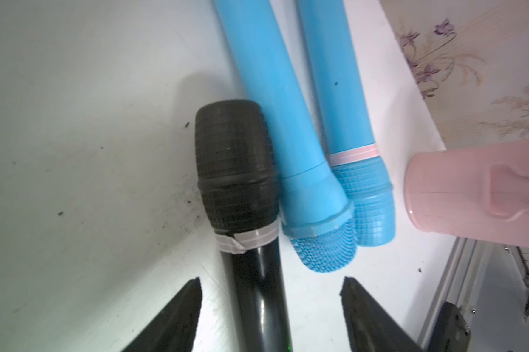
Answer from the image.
What side-to-side motion aligns the claw with the pink cup located at (483, 192)?
Right by 178 mm.

Is the gap between the fingertips and the black microphone located at (233, 145) smaller than 47 mm? Reply YES or NO.
NO.

